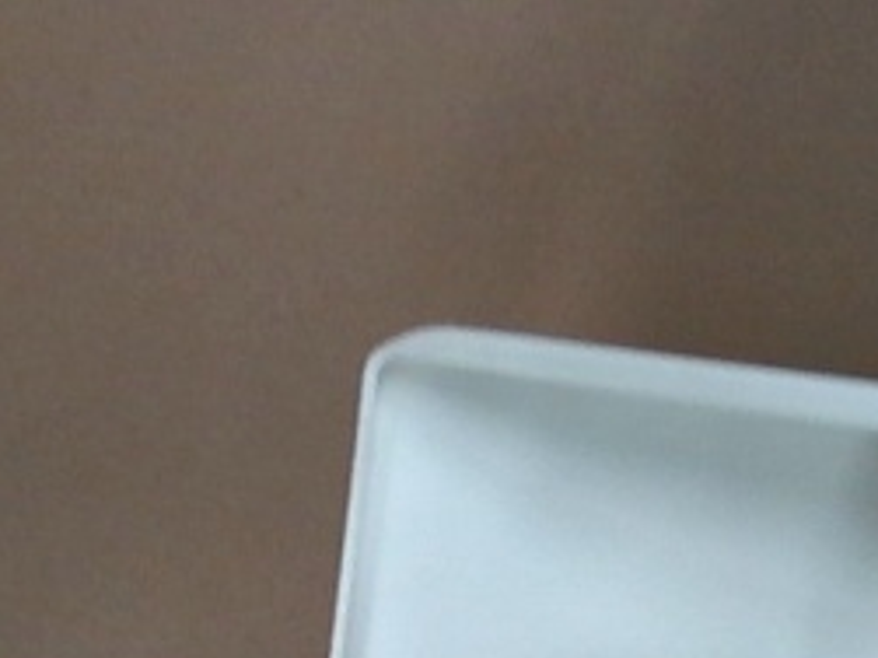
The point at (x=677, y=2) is 0.0 inches above the tabletop.
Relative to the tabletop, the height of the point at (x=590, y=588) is 5.9 inches.
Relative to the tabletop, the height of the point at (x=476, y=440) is 6.0 inches.
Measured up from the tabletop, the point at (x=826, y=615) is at 6.0 inches.
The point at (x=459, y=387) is 6.1 inches above the tabletop.
